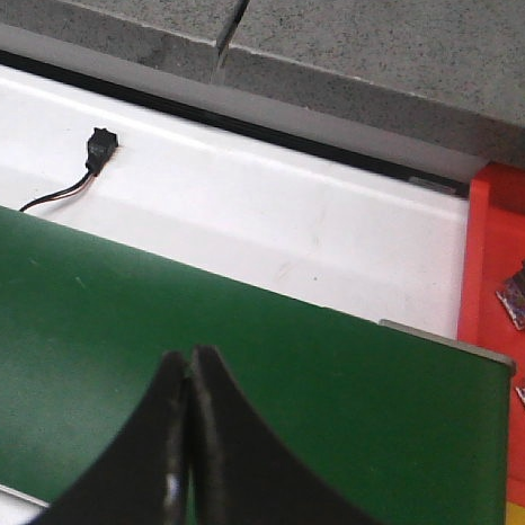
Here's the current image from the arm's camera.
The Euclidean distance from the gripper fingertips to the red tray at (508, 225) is 40.8 centimeters.
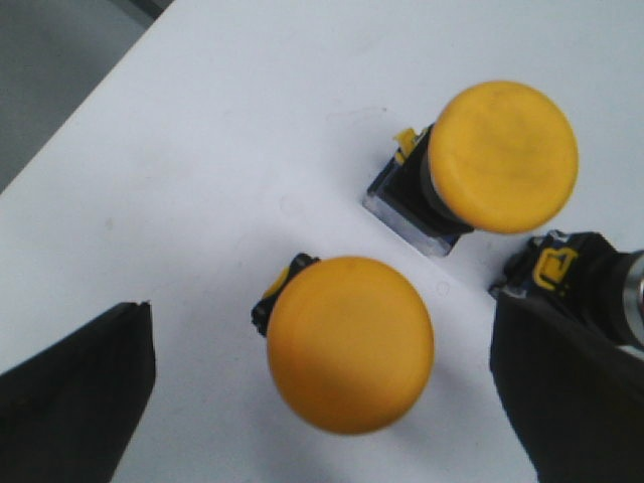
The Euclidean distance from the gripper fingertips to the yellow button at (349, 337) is 1.2 centimeters.
